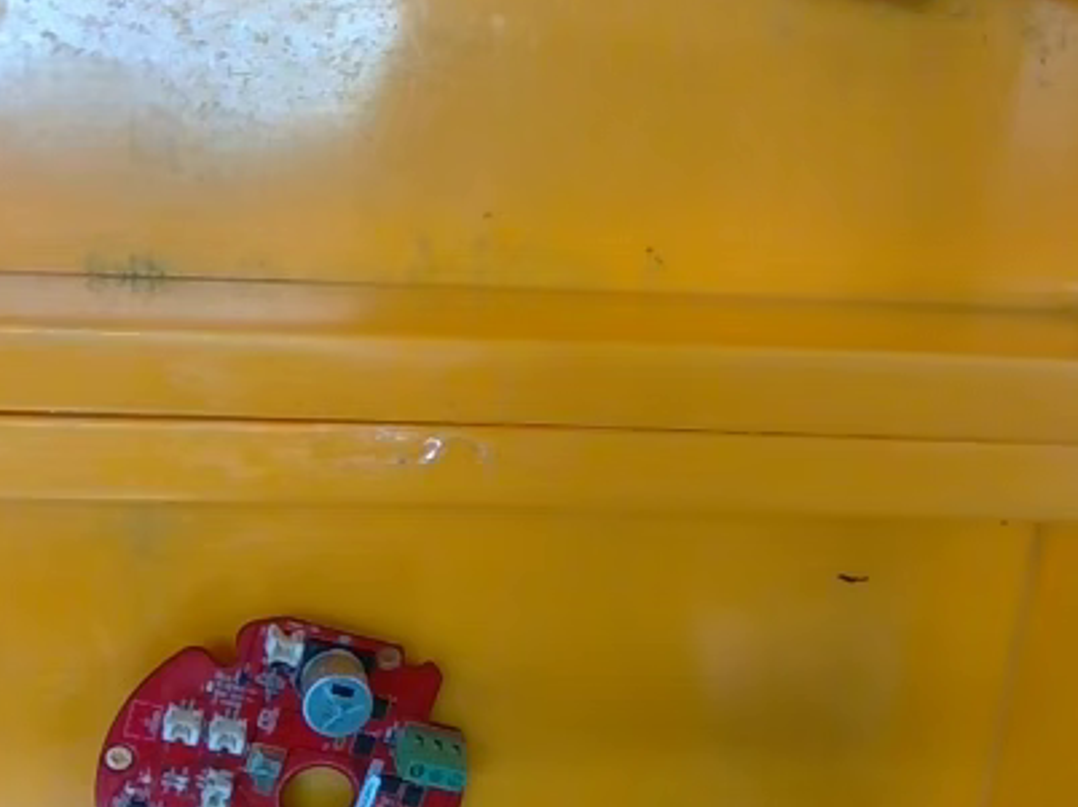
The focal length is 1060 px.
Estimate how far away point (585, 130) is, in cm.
23.3
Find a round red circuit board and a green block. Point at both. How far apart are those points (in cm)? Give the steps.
Round red circuit board: at (197, 776), depth ≈ 25.9 cm
Green block: at (430, 760), depth ≈ 26.3 cm
Difference in the image plane ≈ 5.7 cm
Depth difference = 26.3 - 25.9 = 0.4 cm
Total distance = √(difference in the image plane² + depth difference²) = √(5.7² + 0.4²) = 5.7 cm
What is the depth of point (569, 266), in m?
0.242
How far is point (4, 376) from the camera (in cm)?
18.1
